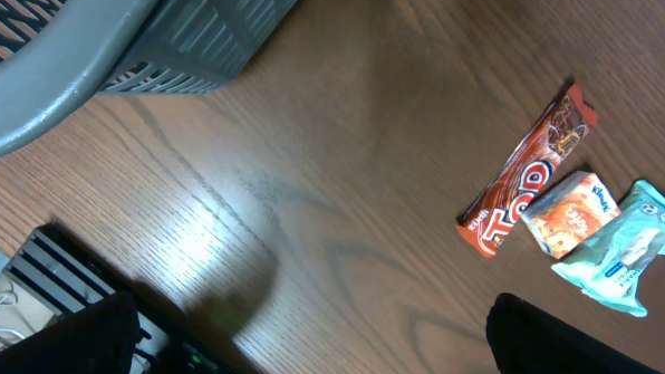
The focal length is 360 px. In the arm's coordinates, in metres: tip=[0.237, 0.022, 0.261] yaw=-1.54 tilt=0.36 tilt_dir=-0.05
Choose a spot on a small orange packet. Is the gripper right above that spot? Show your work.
Small orange packet: pixel (566, 217)
Spot straight below the gripper: (303, 191)
Error right in the picture: about 0.245 m
Error up in the picture: about -0.019 m
Picture right, in the arm's axes = (cos(yaw), sin(yaw)) = (cos(-1.54), sin(-1.54)) = (0.031, -1.000)
Picture up, in the arm's axes = (-sin(yaw), cos(yaw)) = (1.000, 0.031)
Move = error right * picture right + error up * picture up = 0.245 * (0.031, -1.000) + (-0.019) * (1.000, 0.031) = (-0.011, -0.246) m
Goal = tip + move = (0.237, 0.022) + (-0.011, -0.246) = (0.226, -0.224) m
Length of the move = sqrt((-0.011)^2 + (-0.246)^2) = 0.246 m
Lined up (within 0.02 m)? 0.246 >= 0.02, so no
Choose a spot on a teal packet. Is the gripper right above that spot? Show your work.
Teal packet: pixel (603, 267)
Spot straight below the gripper: (303, 191)
Error right in the picture: about 0.281 m
Error up in the picture: about -0.066 m
Picture right, in the arm's axes = (cos(yaw), sin(yaw)) = (cos(-1.54), sin(-1.54)) = (0.031, -1.000)
Picture up, in the arm's axes = (-sin(yaw), cos(yaw)) = (1.000, 0.031)
Move = error right * picture right + error up * picture up = 0.281 * (0.031, -1.000) + (-0.066) * (1.000, 0.031) = (-0.057, -0.283) m
Goal = tip + move = (0.237, 0.022) + (-0.057, -0.283) = (0.180, -0.261) m
Length of the move = sqrt((-0.057)^2 + (-0.283)^2) = 0.289 m
Lined up (within 0.02 m)? 0.289 >= 0.02, so no
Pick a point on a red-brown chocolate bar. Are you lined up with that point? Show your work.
Red-brown chocolate bar: pixel (566, 122)
Spot straight below the gripper: (303, 191)
Error right in the picture: about 0.245 m
Error up in the picture: about 0.069 m
Picture right, in the arm's axes = (cos(yaw), sin(yaw)) = (cos(-1.54), sin(-1.54)) = (0.031, -1.000)
Picture up, in the arm's axes = (-sin(yaw), cos(yaw)) = (1.000, 0.031)
Move = error right * picture right + error up * picture up = 0.245 * (0.031, -1.000) + 0.069 * (1.000, 0.031) = (0.077, -0.243) m
Goal = tip + move = (0.237, 0.022) + (0.077, -0.243) = (0.314, -0.221) m
Length of the move = sqrt(0.077^2 + (-0.243)^2) = 0.255 m
Lined up (within 0.02 m)? 0.255 >= 0.02, so no
